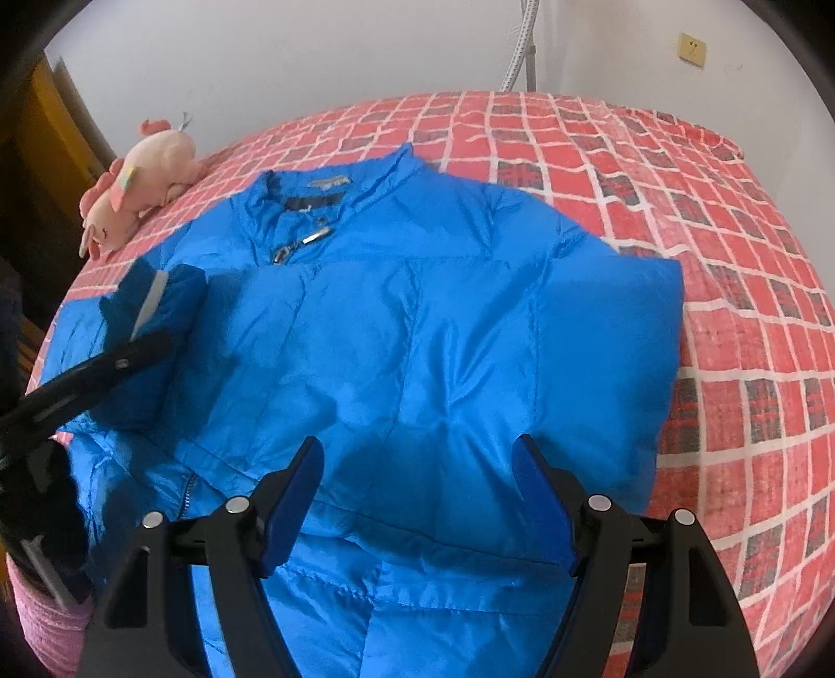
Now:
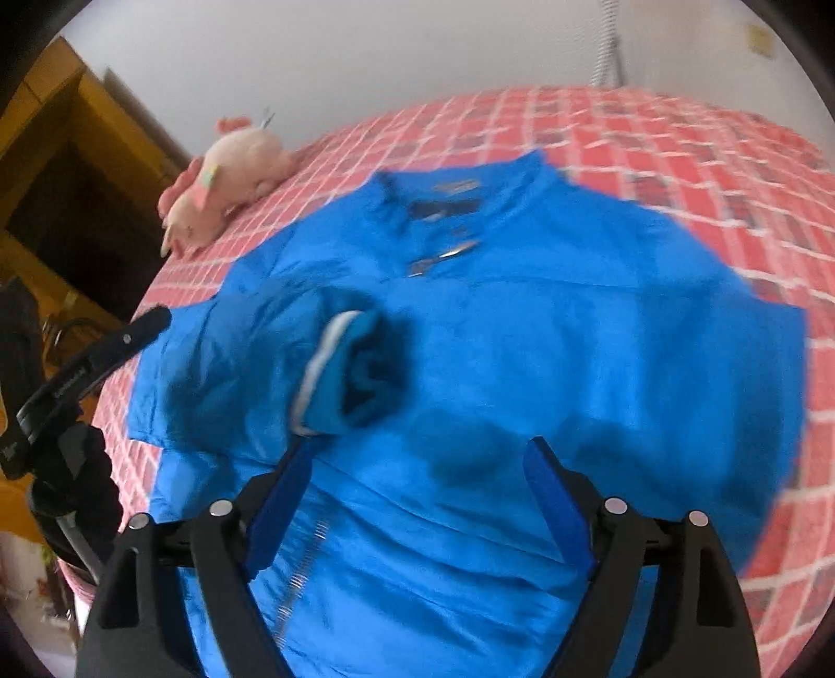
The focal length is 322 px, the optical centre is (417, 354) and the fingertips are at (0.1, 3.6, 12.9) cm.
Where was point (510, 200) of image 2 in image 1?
[371, 189]
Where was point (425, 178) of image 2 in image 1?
[305, 176]
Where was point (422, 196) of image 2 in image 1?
[298, 192]
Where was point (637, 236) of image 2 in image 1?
[488, 212]
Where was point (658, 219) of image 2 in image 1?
[515, 197]
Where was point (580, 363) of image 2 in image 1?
[405, 330]
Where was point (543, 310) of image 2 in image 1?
[374, 280]
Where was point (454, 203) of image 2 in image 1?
[326, 196]
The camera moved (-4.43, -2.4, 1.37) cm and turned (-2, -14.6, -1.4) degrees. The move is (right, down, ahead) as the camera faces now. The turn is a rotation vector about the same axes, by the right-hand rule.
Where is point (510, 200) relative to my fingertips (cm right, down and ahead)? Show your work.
Same point in image 1: (371, 189)
Lens distortion: too large to triangulate
Depth by eye ≈ 21.3 cm
Right of the camera ≈ 6.9 cm
Down from the camera ≈ -11.5 cm
Offset = (right, down, depth) − fingertips = (6.9, -11.5, 21.3) − (0.1, 3.6, 12.9) = (6.8, -15.1, 8.4) cm
Between the fingers? no
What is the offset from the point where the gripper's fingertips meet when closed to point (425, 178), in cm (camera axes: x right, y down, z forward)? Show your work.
Same point in image 1: (305, 176)
Lens distortion: too large to triangulate
Depth by eye ≈ 27.6 cm
Right of the camera ≈ 0.8 cm
Down from the camera ≈ -16.9 cm
Offset = (right, down, depth) − fingertips = (0.8, -16.9, 27.6) − (0.1, 3.6, 12.9) = (0.7, -20.5, 14.7) cm
Between the fingers? no
